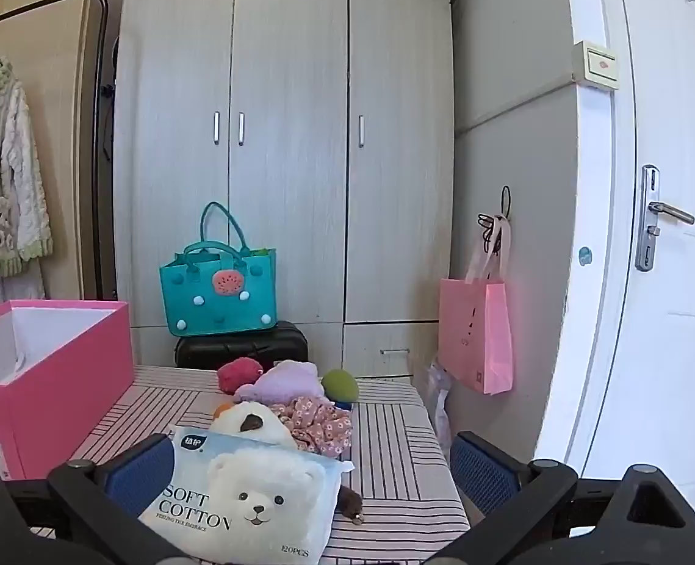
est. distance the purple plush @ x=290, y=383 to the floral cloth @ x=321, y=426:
0.084m
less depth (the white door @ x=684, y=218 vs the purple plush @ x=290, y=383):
the purple plush
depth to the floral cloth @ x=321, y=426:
0.415m
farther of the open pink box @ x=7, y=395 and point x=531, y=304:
point x=531, y=304
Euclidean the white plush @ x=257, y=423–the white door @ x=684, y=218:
0.923m
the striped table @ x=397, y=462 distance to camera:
0.413m
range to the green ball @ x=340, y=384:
0.527m
